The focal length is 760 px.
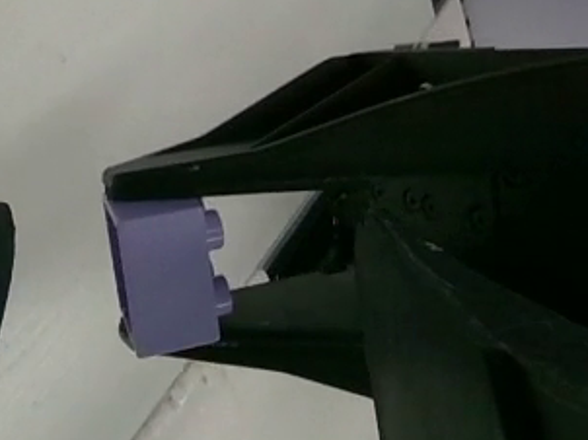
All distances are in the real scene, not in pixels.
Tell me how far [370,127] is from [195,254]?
4.8 centimetres

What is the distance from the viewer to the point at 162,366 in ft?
1.613

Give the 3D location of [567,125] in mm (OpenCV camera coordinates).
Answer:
(50, -18, 145)

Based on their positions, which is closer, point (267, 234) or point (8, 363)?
point (8, 363)

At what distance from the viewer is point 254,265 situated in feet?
1.835

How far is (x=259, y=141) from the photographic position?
6.95 inches

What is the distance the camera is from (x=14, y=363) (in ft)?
1.296

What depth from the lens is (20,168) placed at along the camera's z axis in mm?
379

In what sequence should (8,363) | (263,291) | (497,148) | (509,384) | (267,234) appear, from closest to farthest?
(509,384) → (497,148) → (263,291) → (8,363) → (267,234)

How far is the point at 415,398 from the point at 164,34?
0.379 meters

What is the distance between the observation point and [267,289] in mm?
209

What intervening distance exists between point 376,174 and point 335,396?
1.771 ft

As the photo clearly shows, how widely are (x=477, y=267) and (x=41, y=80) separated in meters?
0.270

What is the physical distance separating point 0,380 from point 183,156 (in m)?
0.262

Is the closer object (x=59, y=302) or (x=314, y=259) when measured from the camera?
(x=59, y=302)

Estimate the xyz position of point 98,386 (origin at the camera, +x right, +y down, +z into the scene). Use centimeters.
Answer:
(-11.5, 9.7, 44.8)

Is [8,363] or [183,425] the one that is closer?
[8,363]

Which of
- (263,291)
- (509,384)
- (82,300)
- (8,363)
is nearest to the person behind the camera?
(509,384)

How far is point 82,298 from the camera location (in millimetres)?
427

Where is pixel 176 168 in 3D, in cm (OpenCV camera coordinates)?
(-2.7, -1.2, 17.3)

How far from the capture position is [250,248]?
55.4 centimetres

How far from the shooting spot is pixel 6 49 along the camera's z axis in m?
0.361

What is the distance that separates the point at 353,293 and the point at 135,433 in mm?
319
